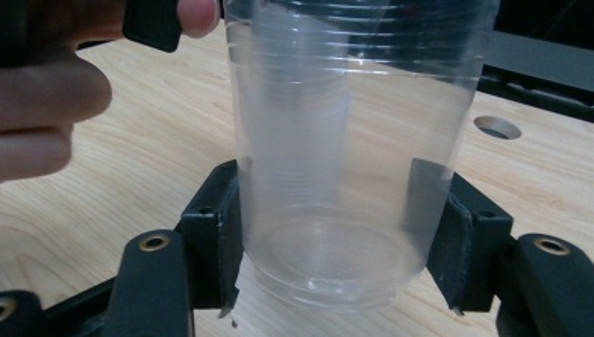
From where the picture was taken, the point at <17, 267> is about 8.2 inches away.
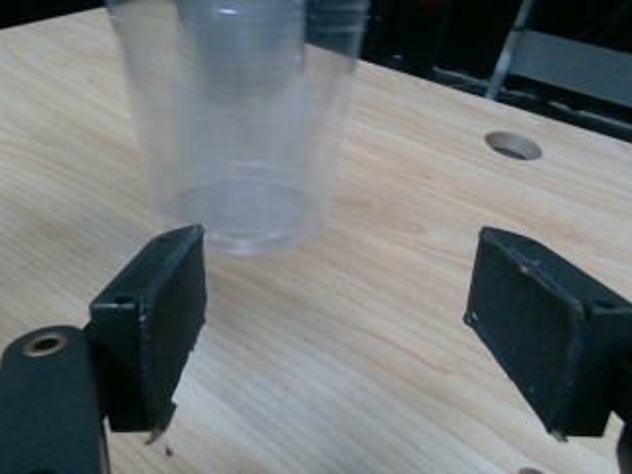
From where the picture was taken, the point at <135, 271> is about 3.0 inches away.
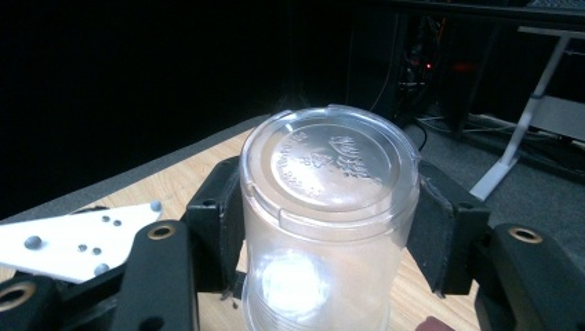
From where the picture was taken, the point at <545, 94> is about 51.2 inches away.
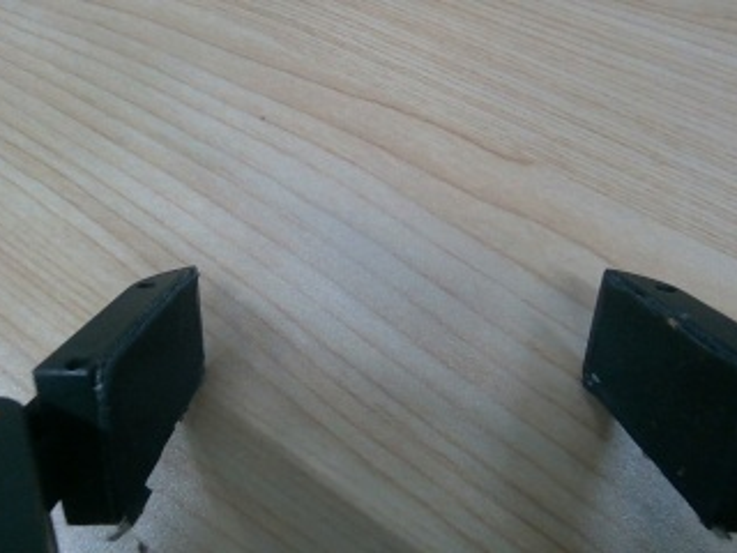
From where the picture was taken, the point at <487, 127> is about 5.3 inches away.
